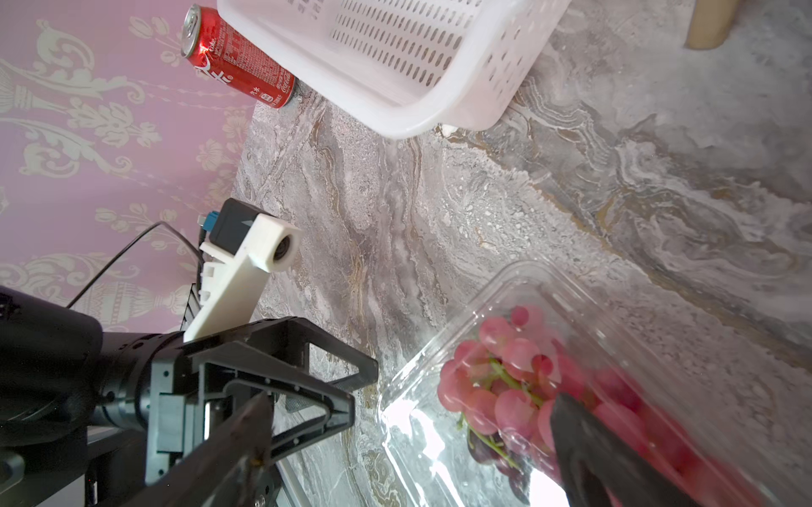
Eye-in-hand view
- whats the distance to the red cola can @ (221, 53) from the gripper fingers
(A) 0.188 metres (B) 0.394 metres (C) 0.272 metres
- B
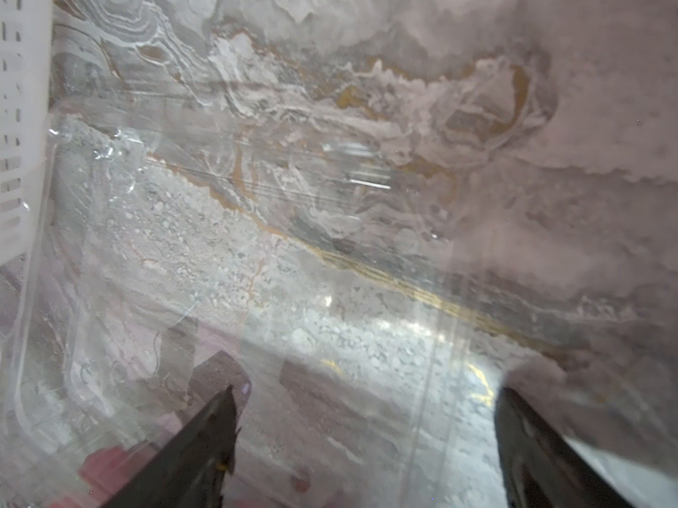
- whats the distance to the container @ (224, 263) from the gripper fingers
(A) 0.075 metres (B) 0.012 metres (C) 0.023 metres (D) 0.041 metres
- A
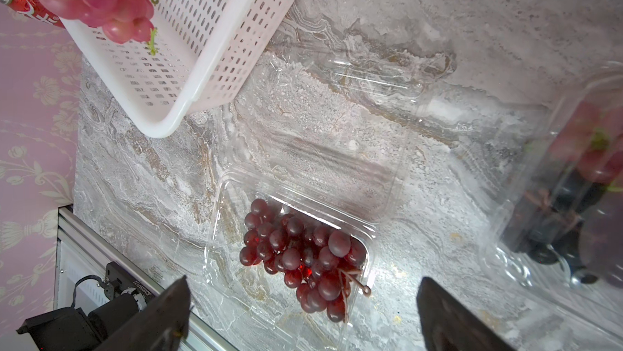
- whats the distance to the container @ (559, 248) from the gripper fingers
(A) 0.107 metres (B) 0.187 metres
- B
